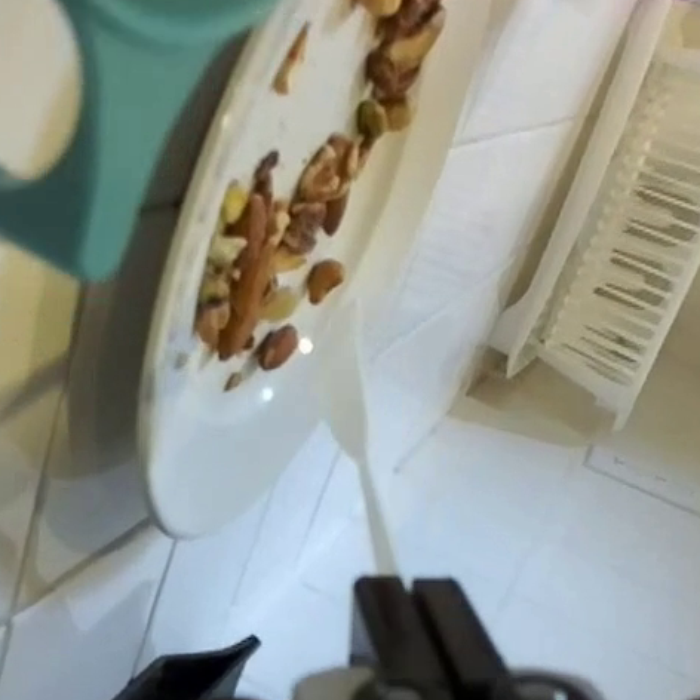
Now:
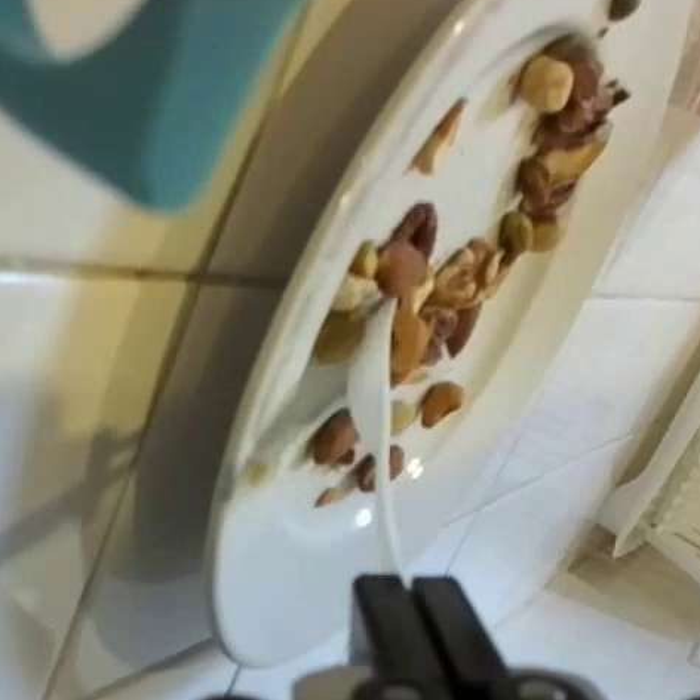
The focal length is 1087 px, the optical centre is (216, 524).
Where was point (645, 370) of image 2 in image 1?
[517, 197]
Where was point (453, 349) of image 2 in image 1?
[328, 230]
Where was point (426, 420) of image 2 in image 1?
[313, 297]
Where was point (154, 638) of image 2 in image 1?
[99, 525]
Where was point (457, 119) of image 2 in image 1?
[305, 39]
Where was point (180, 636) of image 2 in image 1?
[121, 520]
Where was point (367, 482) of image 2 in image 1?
[267, 361]
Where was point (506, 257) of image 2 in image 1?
[365, 143]
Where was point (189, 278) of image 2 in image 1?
hidden
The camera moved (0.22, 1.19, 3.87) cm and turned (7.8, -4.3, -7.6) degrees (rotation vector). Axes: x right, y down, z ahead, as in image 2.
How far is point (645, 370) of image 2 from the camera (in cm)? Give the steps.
In image 1: (517, 197)
Lens distortion: small
Corrected for the turn = (517, 197) rotated by (-7.8, 4.3, 7.6) degrees = (628, 394)
Disparity in y = 394 - 370 = 24 px
Pixels from centre = 394 - 524 = -130 px
Depth = (focal length * move down - pixels from centre * move ahead) / disparity = (1087 * 1.19 - (-130) * 3.87) / 24 = (1293.53 - (-503.1)) / 24 = 1796.63 / 24 = 74.9 cm
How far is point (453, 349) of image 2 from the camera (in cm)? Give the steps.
In image 1: (328, 230)
Lens distortion: small
Corrected for the turn = (328, 230) rotated by (-7.8, 4.3, 7.6) degrees = (435, 404)
Disparity in y = 404 - 349 = 55 px
Pixels from centre = 404 - 524 = -120 px
Depth = (focal length * move down - pixels from centre * move ahead) / disparity = (1087 * 1.19 - (-120) * 3.87) / 55 = (1293.53 - (-464.4)) / 55 = 1757.93 / 55 = 32.0 cm
